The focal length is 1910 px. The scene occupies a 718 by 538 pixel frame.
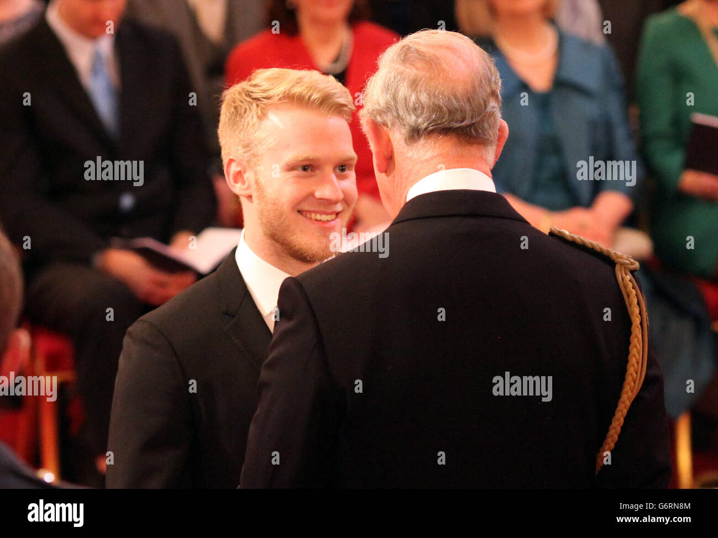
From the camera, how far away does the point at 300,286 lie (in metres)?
2.79

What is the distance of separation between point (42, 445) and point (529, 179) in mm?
1945

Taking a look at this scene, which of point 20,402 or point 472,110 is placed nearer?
point 472,110

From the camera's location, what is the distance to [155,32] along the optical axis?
706 cm

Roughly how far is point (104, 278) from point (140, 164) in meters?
0.58

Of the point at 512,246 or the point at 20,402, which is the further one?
the point at 20,402

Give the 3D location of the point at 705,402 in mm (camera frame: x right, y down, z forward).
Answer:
(1342, 520, 7390)

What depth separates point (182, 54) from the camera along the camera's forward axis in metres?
7.11

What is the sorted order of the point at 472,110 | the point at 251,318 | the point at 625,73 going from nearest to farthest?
the point at 472,110 → the point at 251,318 → the point at 625,73

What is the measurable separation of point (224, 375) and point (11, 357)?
1.24 ft

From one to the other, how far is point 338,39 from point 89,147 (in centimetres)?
94

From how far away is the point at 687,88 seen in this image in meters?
7.32

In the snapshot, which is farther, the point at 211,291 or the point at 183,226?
the point at 183,226

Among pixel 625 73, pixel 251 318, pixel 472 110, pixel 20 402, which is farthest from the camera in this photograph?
pixel 625 73

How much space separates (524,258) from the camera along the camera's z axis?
290 centimetres

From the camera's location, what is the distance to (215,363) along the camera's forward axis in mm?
3225

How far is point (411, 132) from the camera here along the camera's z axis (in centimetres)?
287

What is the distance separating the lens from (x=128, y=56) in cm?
686

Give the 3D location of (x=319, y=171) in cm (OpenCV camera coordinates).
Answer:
(-7, -18, 344)

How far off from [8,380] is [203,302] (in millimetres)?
456

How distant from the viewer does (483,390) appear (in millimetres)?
2838

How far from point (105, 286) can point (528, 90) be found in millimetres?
1713

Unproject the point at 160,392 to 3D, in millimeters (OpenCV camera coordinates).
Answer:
(-327, 203, 3133)
